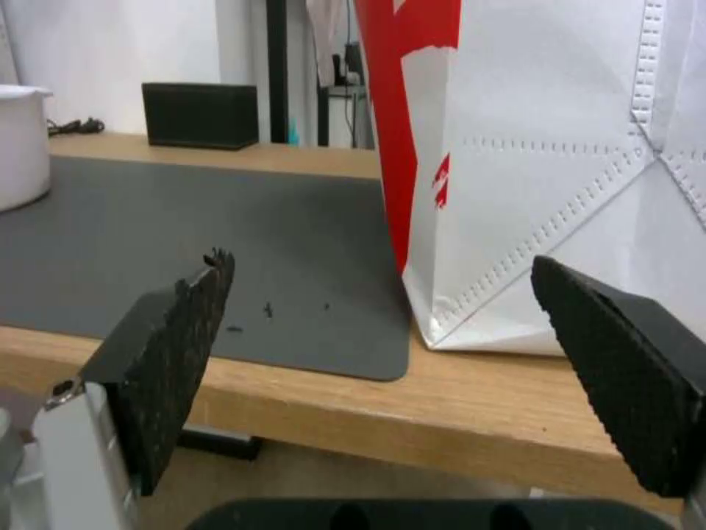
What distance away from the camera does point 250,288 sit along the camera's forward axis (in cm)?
34.2

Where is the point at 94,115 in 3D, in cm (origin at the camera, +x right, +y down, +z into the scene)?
(-66.5, -29.0, 92.0)

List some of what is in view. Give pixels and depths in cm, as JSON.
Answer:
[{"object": "bag", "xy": [560, 168], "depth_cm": 22.8}]

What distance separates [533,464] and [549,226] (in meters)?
0.118

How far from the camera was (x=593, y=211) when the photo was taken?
23.0 cm

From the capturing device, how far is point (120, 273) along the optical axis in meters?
0.365

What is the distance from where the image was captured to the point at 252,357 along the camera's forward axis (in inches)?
10.58

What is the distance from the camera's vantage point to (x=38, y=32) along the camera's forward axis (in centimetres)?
87.7

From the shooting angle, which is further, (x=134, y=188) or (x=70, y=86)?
(x=70, y=86)

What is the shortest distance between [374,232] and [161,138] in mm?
679

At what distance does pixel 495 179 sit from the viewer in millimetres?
235

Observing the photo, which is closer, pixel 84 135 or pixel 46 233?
pixel 46 233

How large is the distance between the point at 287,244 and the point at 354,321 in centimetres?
15.0

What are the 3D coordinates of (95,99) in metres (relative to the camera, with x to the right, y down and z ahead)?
(-0.653, -0.315, 0.905)

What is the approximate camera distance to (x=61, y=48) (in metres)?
0.879

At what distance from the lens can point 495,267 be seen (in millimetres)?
250

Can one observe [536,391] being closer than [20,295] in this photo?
Yes

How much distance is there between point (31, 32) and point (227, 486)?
1.044 meters
